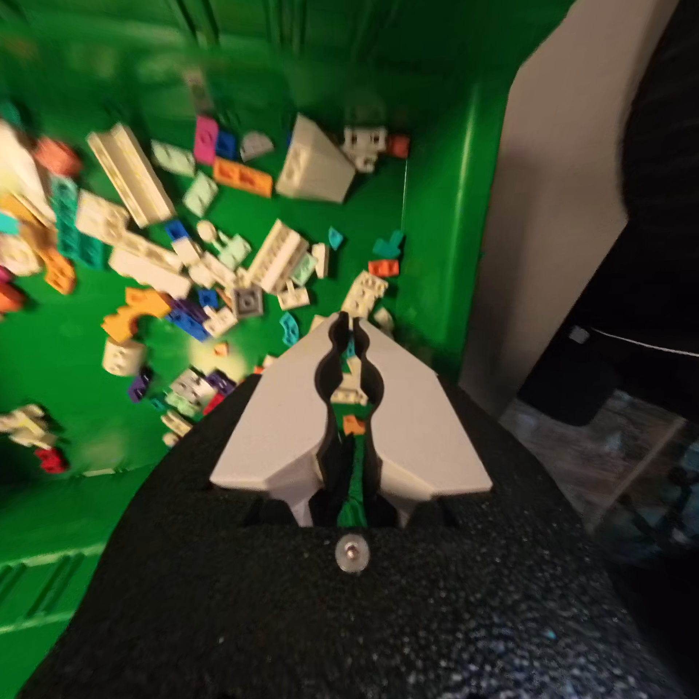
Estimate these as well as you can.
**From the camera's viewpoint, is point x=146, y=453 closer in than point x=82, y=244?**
no

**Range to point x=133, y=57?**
roughly 0.088m

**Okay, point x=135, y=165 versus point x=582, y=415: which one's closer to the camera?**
point x=135, y=165

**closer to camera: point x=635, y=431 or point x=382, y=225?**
point x=382, y=225

